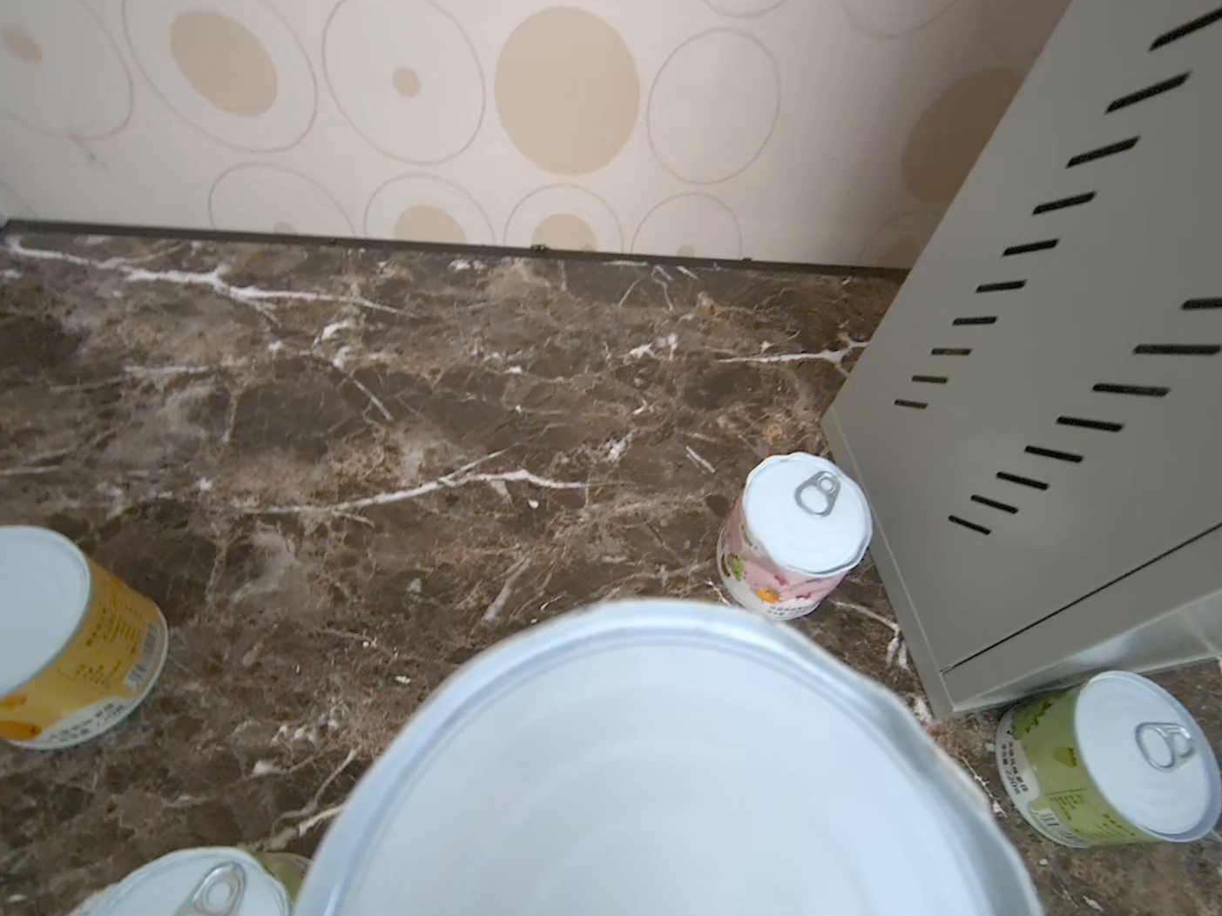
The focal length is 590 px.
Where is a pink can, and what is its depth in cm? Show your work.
Position in the image: (798, 522)
Edge pixels: (734, 507), (852, 567)
Apparent size = √((852 - 734)² + (567 - 507)²) = 132 px
Actual size ≈ 7.0 cm
Distance = focal length · actual size / apparent size = 590 · 7.0 / 132 = 31.3 cm
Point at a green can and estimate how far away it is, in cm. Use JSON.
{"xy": [1106, 755], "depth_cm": 28.6}
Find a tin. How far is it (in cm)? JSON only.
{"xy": [9, 643], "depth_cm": 23.4}
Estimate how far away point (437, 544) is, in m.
0.348
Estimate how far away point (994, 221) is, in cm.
27.6
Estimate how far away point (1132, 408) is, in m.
0.222
